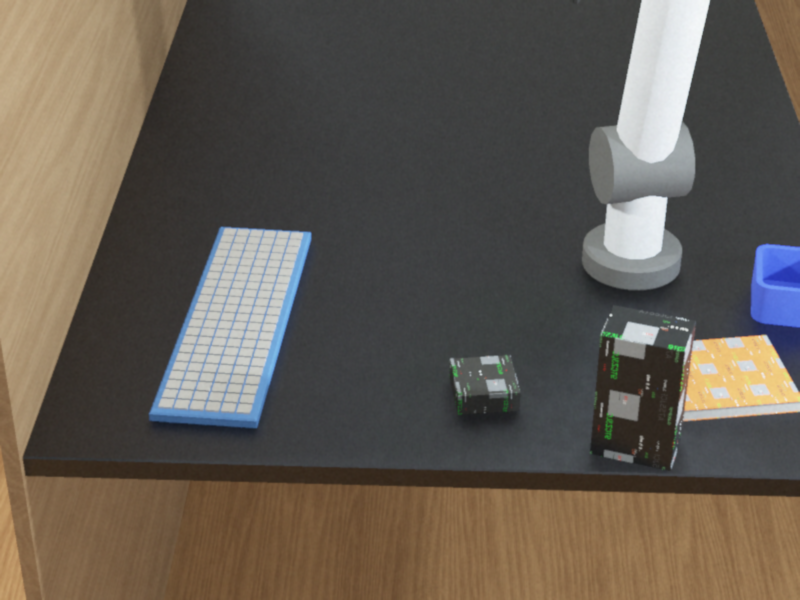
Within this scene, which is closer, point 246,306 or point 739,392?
point 739,392

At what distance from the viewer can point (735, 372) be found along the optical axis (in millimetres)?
2011

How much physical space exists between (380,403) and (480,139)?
2.298ft

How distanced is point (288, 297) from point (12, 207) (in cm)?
44.7

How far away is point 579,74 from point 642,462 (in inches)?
40.78

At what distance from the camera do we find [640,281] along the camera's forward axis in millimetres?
2181

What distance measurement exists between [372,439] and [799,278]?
66.7 cm

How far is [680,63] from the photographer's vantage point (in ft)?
6.536

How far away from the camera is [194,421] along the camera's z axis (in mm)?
1941

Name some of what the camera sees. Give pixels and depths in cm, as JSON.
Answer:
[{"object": "keyboard", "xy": [233, 329], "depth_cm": 208.3}]

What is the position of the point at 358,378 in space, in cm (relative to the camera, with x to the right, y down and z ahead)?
(-5.2, 9.8, 202.4)

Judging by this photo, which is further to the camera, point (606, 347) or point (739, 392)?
point (739, 392)

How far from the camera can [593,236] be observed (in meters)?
2.242

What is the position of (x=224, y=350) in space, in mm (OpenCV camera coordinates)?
(-221, 64, 2048)

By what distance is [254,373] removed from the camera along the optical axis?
2.003 meters

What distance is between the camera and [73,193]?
2120mm

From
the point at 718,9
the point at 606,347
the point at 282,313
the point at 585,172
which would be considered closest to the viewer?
the point at 606,347

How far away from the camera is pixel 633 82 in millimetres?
2038
